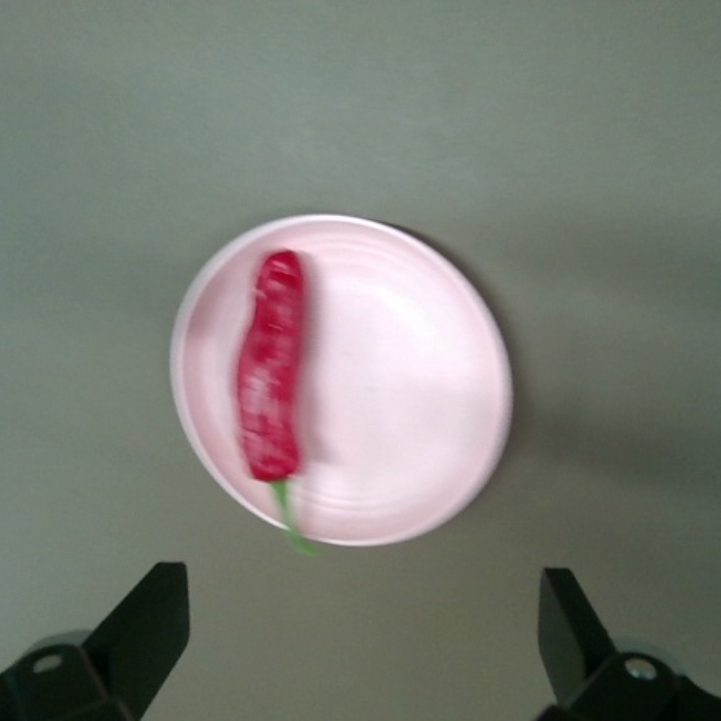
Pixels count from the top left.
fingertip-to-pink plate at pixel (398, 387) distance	19.9 cm
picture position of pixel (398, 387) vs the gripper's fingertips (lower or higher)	higher
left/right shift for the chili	left: 6.3 cm
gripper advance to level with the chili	17.3 cm
